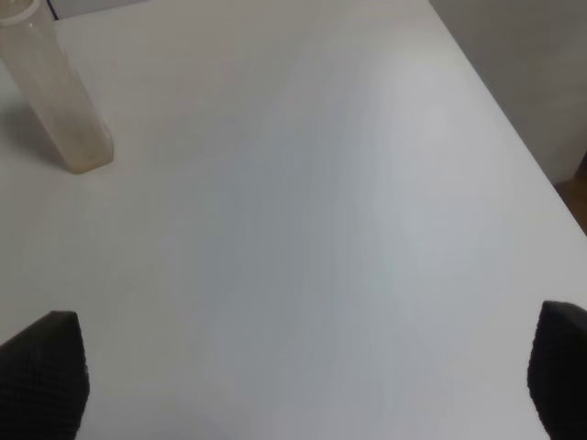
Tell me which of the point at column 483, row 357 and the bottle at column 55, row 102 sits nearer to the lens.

the point at column 483, row 357

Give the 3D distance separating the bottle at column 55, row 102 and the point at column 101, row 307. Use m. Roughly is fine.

0.17 meters

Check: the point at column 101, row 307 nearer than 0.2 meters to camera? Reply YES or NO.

NO

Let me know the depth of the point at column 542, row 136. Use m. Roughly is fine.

1.06 meters

